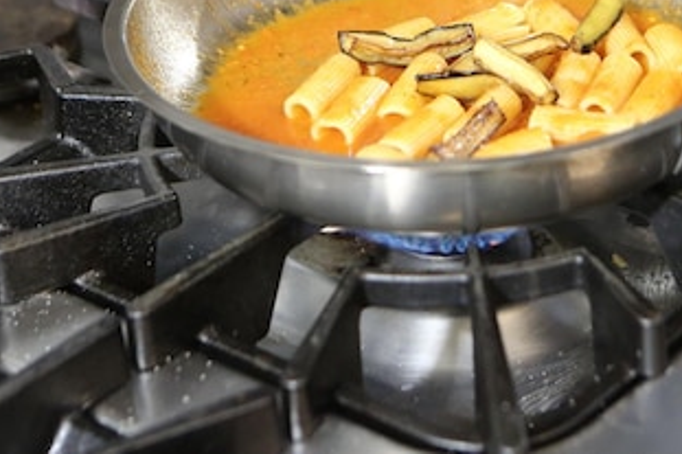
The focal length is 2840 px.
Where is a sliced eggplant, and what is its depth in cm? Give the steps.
Location: (406, 44)
Edges: (338, 47), (474, 40)
Span in pixels = √((474 - 338)² + (47 - 40)²) = 136 px
True span ≈ 5.9 cm
Depth = focal length · true span / span in pixels = 2840 · 5.9 / 136 = 123.2 cm
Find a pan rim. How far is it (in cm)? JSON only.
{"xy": [452, 167], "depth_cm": 108.2}
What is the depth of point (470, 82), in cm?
118.3
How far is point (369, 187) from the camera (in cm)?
108.9
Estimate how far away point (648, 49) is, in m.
1.225
